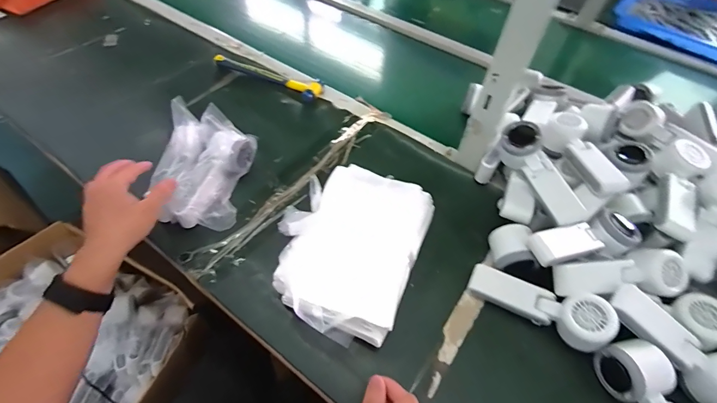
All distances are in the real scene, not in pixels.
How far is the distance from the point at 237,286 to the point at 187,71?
0.502m

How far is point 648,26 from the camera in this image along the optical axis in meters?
0.945

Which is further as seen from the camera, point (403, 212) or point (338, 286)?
point (403, 212)

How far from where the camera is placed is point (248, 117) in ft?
2.183

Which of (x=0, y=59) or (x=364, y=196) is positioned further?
(x=0, y=59)

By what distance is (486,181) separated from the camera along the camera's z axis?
592 mm

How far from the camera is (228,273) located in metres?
0.490

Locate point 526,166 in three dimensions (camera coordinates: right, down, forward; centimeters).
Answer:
(24.5, -5.1, 52.4)

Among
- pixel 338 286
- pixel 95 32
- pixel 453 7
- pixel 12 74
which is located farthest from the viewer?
pixel 453 7

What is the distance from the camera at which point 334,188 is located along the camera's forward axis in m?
0.514

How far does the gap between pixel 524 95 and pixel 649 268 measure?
0.388 metres

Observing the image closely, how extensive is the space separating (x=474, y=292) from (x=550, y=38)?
0.925 m

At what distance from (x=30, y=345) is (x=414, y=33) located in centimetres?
93.5

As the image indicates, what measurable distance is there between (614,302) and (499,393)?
241mm

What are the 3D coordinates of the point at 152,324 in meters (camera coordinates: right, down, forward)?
(-0.446, 0.266, 0.777)

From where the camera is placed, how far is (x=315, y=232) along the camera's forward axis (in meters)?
0.478

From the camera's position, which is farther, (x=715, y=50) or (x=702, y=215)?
(x=715, y=50)

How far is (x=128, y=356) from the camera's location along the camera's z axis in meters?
0.688

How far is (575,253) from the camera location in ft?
1.461

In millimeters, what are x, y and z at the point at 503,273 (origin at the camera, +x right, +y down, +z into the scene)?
(193, 96, 477)

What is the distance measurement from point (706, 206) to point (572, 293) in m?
0.254

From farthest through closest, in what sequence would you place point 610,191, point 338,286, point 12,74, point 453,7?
1. point 453,7
2. point 12,74
3. point 610,191
4. point 338,286

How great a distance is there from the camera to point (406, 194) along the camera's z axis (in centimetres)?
51.7
